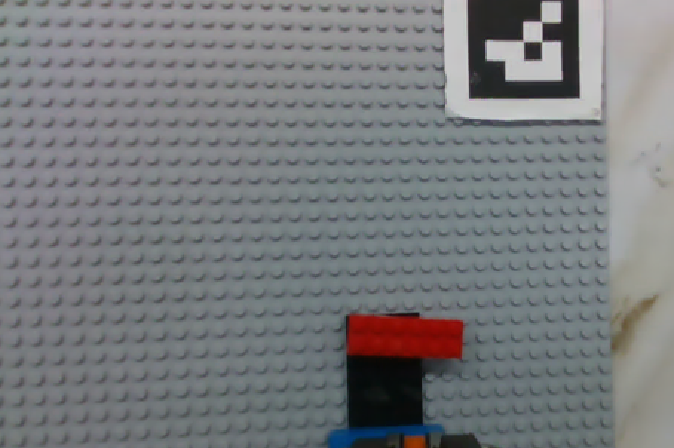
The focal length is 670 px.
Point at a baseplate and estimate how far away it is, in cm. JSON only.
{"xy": [221, 186], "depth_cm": 28.1}
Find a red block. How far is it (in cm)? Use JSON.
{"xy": [383, 336], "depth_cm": 27.7}
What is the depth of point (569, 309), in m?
0.302
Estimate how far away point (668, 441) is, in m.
0.312
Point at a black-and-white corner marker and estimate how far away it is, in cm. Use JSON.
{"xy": [521, 43], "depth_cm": 29.5}
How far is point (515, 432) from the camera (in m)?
0.300
